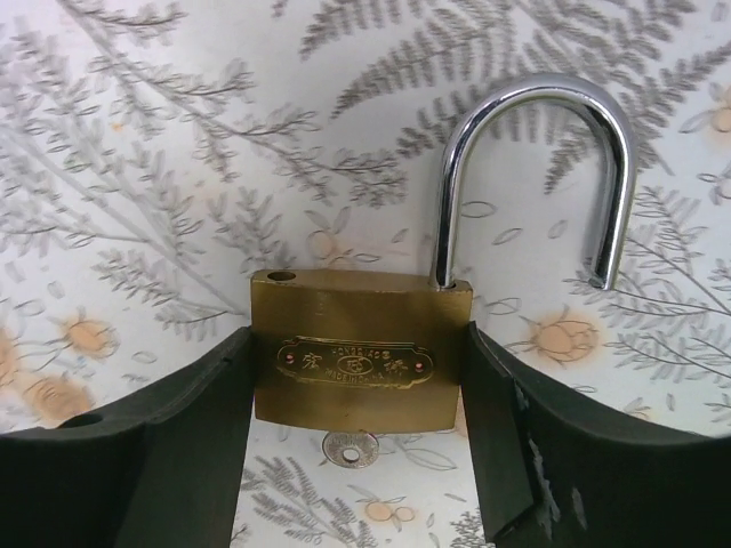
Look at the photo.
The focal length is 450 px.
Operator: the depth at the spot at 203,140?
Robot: 13.7 centimetres.
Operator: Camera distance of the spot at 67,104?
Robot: 13.6 centimetres.
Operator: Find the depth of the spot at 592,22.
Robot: 11.6 centimetres.
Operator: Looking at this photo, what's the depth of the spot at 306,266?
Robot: 15.0 centimetres.
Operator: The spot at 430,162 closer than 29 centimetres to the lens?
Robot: Yes.
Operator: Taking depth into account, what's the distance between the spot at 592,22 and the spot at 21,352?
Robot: 22.5 centimetres.
